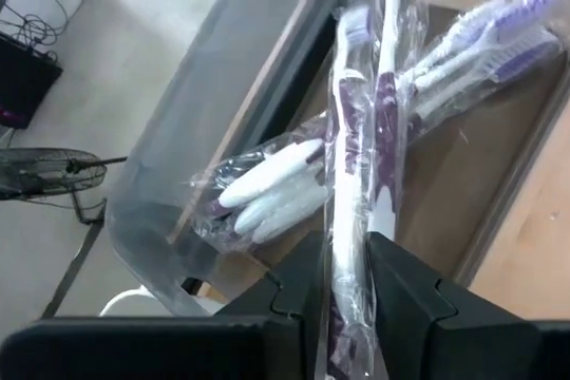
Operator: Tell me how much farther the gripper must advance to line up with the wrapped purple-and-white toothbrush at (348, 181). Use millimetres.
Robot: Still 8 millimetres.
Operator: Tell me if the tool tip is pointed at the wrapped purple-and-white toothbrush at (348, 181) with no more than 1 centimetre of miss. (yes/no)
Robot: No.
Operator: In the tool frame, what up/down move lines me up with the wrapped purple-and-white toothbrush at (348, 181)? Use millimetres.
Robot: It's 22 millimetres up.
